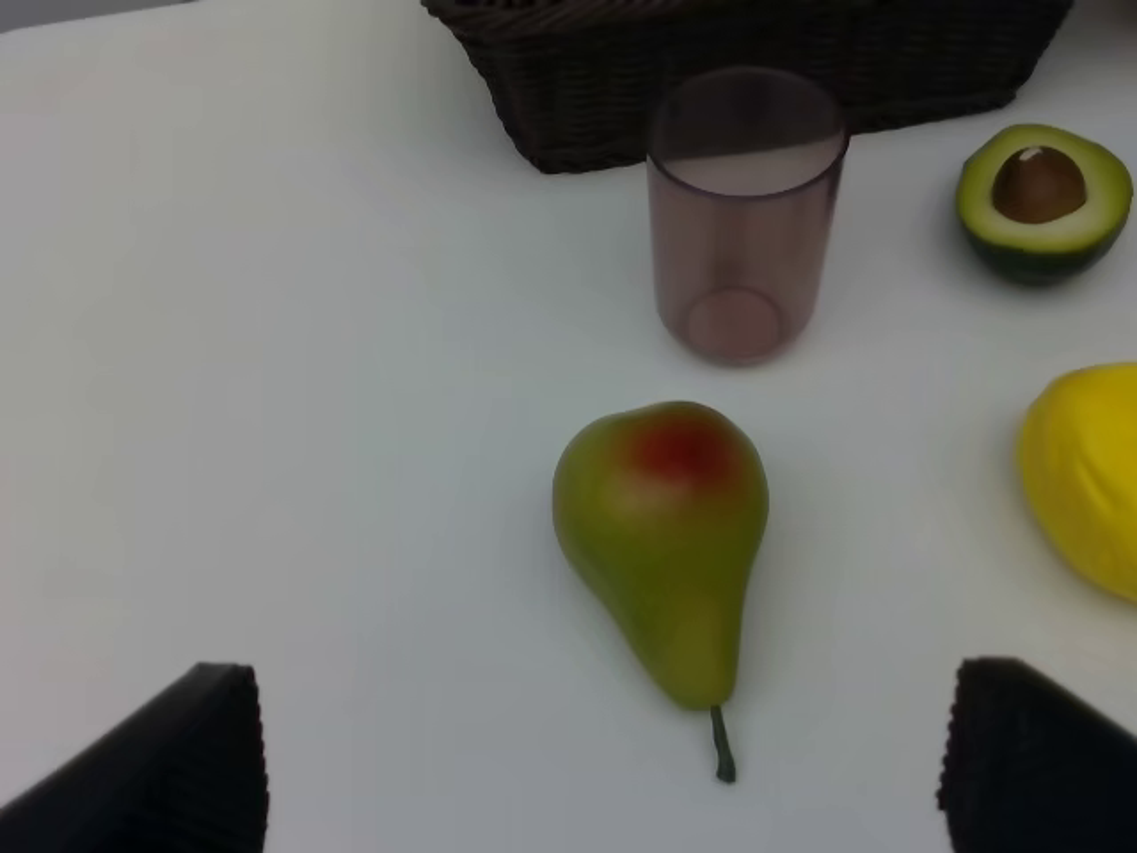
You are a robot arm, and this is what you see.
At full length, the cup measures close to 10.8 cm.
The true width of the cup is 6.5 cm.
